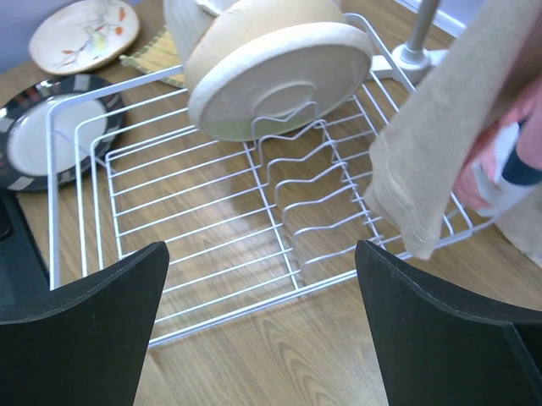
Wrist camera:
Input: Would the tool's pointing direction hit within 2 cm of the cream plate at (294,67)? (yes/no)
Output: no
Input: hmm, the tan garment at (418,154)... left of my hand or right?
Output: right
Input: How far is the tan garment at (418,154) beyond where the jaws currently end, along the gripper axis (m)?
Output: 0.064 m
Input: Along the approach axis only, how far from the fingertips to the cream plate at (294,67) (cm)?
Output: 22.0 cm
